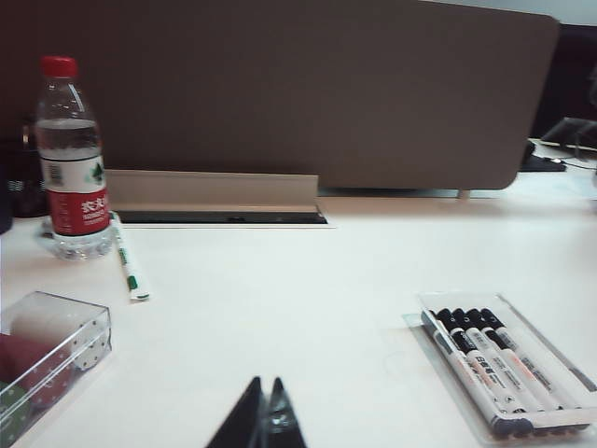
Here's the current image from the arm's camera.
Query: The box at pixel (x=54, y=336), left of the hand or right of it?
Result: left
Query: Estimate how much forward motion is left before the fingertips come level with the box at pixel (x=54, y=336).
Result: 0.179 metres
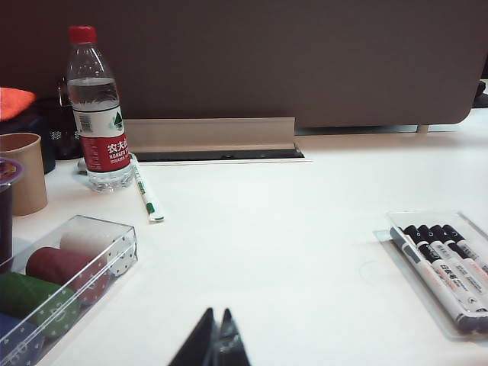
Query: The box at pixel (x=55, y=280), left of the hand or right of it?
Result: left
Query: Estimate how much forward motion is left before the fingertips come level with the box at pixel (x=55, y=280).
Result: 0.162 metres
